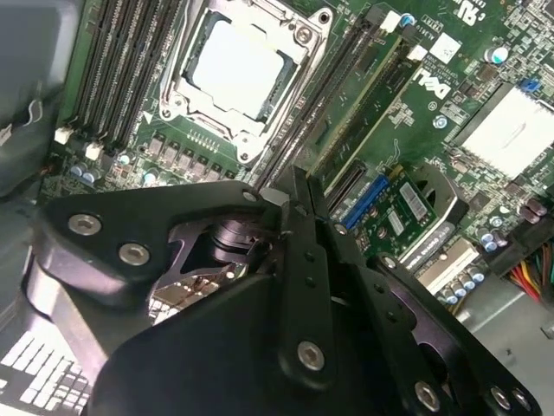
Find the distance between the spot at column 400, row 181 and the camera. In cm, please.

20.7 cm

How far off is the spot at column 517, row 163 from the spot at column 215, row 197? In cm, please.

19.5 cm

The spot at column 191, row 360 vs the spot at column 517, row 163, which is nearer the lens?

The spot at column 191, row 360

The spot at column 300, row 254 and the spot at column 186, row 334: which is further from the camera?

The spot at column 300, row 254

Tell me the distance from the viewpoint to the spot at column 215, row 197. In cm, please.

10.7 cm

